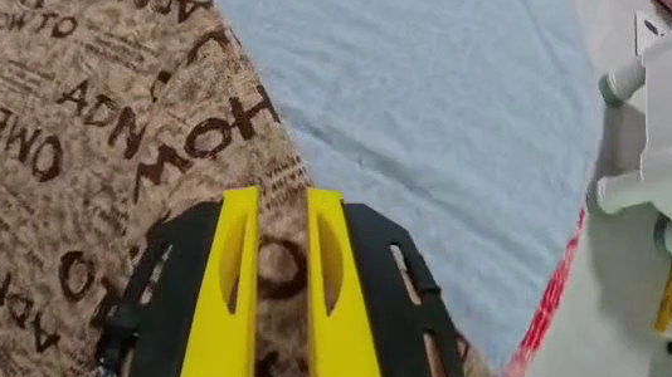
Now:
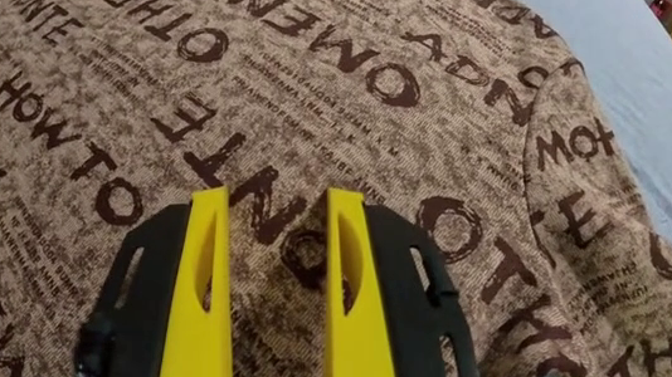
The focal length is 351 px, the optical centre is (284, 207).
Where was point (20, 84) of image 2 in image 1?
out of view
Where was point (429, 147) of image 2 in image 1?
[66, 211]
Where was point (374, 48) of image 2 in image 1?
[39, 127]
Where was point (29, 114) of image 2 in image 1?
out of view
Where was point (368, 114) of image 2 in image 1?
[33, 197]
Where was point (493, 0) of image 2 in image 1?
out of view
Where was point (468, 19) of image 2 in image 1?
[119, 37]
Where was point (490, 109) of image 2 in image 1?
[111, 150]
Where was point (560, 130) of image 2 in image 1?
[178, 139]
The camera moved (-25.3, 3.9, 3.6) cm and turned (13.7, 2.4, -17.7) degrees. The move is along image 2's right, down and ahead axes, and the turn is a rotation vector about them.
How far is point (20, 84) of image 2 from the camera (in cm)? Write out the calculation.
Match in image 1: out of view, so can't triangulate
Estimated depth: about 21.1 cm
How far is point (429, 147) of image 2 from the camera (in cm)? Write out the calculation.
Match in image 1: (66, 211)
Lens distortion: too large to triangulate
Estimated depth: about 18.6 cm
